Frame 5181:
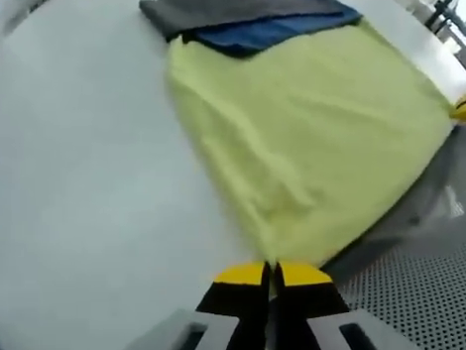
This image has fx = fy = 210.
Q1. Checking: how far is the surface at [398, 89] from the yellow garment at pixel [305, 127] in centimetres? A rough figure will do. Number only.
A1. 17

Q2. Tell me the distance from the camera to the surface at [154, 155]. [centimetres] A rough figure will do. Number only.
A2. 15

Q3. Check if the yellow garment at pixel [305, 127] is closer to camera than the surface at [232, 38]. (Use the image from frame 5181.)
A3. Yes.

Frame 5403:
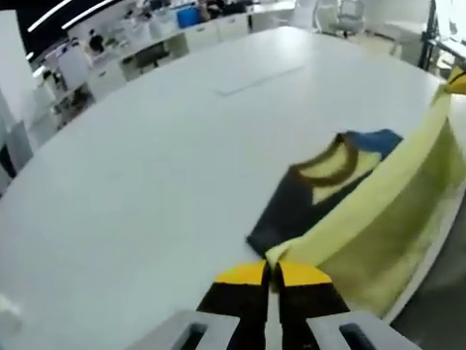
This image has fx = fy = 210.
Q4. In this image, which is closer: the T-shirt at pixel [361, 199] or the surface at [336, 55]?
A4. T-shirt at pixel [361, 199]

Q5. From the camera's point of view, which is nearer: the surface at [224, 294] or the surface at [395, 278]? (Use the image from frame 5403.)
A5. surface at [224, 294]

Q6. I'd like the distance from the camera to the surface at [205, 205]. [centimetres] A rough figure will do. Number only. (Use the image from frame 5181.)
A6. 14

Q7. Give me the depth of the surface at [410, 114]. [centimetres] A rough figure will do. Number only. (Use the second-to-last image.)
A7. 18

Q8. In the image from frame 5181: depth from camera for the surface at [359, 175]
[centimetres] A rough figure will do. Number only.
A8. 15

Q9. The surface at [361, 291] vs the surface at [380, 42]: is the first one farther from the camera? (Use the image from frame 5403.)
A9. No.

